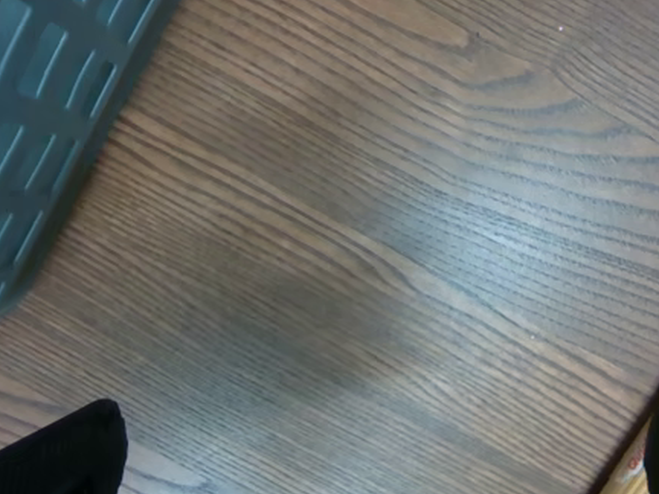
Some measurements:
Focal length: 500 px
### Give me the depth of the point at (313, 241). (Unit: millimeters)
272 mm

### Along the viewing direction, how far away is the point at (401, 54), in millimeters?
265 mm

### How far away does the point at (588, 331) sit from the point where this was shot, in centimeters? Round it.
26 cm

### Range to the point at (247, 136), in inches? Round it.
11 in

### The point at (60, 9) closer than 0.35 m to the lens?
yes

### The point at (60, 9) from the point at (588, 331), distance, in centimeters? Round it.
28 cm

